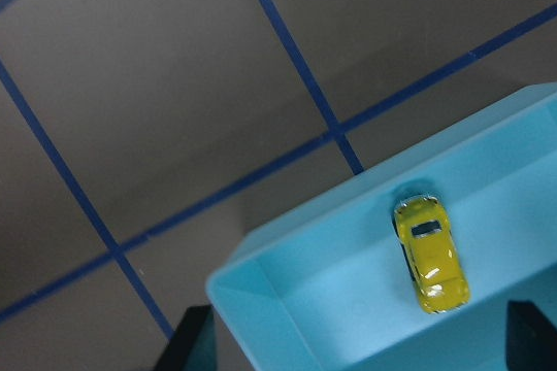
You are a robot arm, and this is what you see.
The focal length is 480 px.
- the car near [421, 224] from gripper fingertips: 260 millimetres
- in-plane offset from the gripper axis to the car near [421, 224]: 72 millimetres to the right, 41 millimetres down
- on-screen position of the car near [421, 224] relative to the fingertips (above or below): above
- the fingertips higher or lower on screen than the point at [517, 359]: higher
